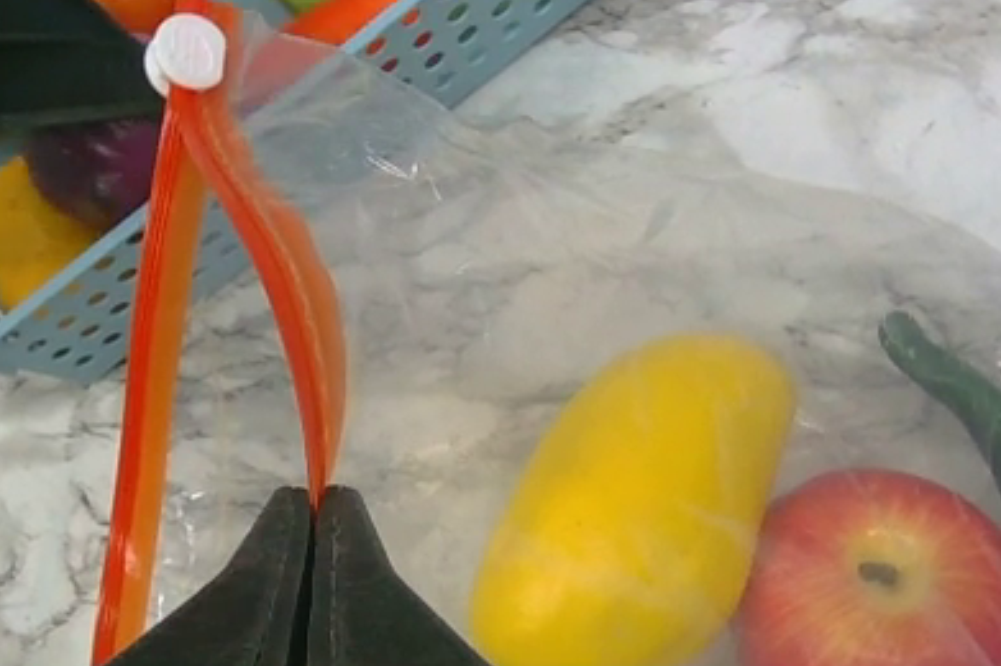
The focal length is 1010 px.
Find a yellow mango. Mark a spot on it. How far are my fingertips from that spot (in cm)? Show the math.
Where the fingertips would meet: at (321, 510), depth ≈ 14.9 cm
Yellow mango: at (615, 569), depth ≈ 24.2 cm
Ahead = object depth - fingertip depth = 24.2 - 14.9 = 9.3 cm
Right of the fingertips ≈ 6.7 cm
Down from the fingertips ≈ 2.7 cm
Straight-line distance = √(ahead² + right² + down²) = √(9.3² + 6.7² + 2.7²) = 11.8 cm
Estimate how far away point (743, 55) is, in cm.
36.3
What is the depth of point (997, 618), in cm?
23.8
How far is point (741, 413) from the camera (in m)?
0.262
